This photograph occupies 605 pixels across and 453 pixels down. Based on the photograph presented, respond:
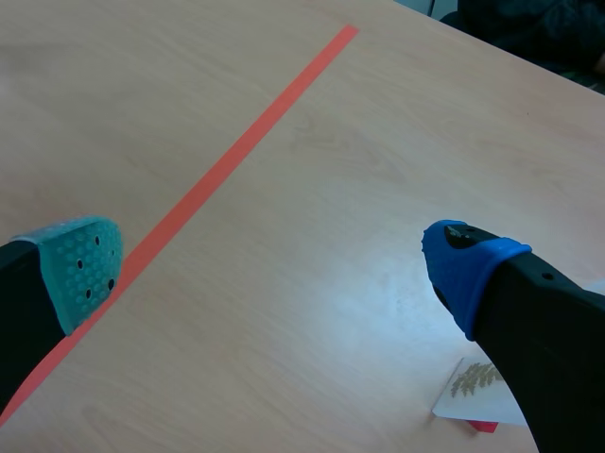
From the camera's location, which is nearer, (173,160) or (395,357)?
(395,357)

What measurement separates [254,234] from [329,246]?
7.3cm

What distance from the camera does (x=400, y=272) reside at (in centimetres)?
35.5

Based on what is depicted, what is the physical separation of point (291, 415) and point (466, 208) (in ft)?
0.890

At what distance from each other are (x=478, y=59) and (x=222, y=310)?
0.477 m

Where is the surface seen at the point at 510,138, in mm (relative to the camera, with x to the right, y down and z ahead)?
(249, -106, 450)

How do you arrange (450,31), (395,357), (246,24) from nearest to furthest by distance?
(395,357) → (246,24) → (450,31)

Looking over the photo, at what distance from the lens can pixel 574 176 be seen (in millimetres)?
432

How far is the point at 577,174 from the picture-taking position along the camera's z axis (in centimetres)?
43.5

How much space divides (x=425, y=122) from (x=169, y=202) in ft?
1.011

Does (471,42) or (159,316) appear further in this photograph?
(471,42)

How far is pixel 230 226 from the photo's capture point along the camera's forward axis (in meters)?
0.355

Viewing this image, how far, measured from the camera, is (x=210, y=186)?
14.68 inches

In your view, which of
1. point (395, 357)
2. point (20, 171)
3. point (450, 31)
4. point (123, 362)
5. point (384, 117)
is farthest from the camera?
point (450, 31)

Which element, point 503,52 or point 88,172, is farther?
point 503,52

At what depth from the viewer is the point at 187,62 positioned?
447mm

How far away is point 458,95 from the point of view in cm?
47.4

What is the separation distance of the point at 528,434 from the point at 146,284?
34.6 centimetres

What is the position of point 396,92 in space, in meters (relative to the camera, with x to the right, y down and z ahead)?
(0.111, -0.168, 0.464)

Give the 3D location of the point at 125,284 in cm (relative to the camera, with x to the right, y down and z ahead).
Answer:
(-15.8, 5.2, 31.8)

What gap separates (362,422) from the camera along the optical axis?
0.293 metres

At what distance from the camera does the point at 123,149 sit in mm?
381

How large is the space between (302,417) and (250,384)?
0.157ft
